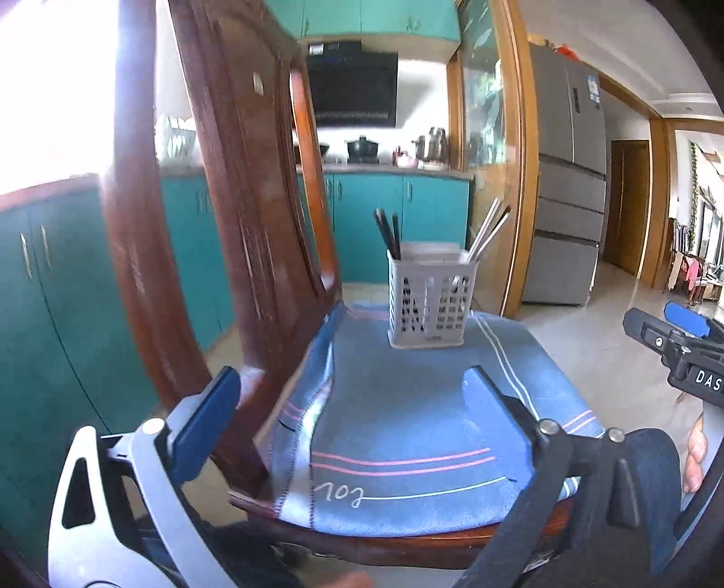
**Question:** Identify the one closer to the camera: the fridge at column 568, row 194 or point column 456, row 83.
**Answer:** The fridge at column 568, row 194.

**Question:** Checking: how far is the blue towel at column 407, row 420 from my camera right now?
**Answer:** 30.2 centimeters.

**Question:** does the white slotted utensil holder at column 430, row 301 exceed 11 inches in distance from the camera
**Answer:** Yes.

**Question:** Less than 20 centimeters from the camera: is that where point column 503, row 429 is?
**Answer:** Yes.

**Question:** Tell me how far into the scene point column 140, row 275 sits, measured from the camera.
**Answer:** 12.9 centimeters.

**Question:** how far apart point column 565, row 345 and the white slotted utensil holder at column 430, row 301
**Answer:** 132.8 centimeters.

